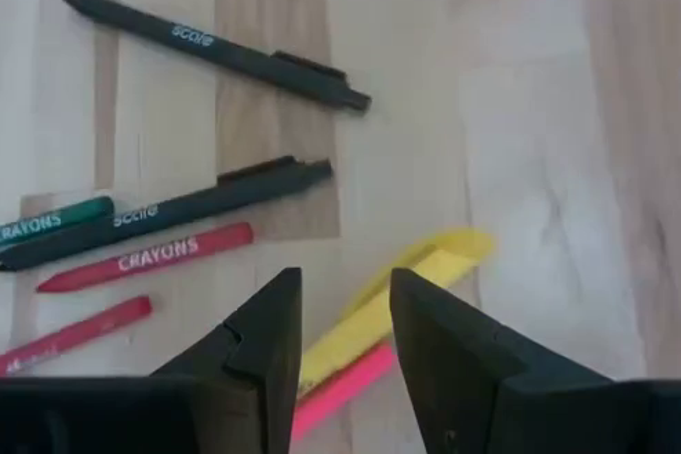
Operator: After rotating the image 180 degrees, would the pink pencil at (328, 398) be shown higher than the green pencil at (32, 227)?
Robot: yes
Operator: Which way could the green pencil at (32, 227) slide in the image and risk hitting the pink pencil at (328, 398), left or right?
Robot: right
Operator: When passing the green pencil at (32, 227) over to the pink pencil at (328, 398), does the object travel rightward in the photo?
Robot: yes
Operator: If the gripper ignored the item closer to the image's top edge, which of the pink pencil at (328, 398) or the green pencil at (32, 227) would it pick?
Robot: the pink pencil
